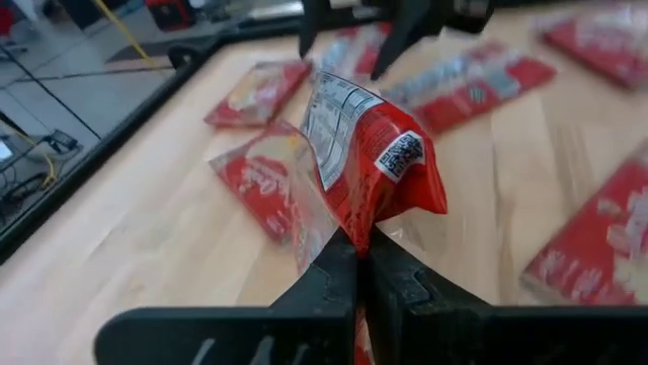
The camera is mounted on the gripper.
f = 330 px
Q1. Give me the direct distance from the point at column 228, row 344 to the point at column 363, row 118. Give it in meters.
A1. roughly 0.084 m

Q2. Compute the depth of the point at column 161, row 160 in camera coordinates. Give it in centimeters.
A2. roughly 42.7 cm

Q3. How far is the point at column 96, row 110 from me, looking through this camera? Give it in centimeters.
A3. roughly 291.9 cm

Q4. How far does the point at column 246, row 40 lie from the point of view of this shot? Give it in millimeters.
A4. roughly 653 mm

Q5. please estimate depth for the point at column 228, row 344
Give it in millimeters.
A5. roughly 36 mm

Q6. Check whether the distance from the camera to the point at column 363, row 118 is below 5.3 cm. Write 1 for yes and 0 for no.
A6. 0

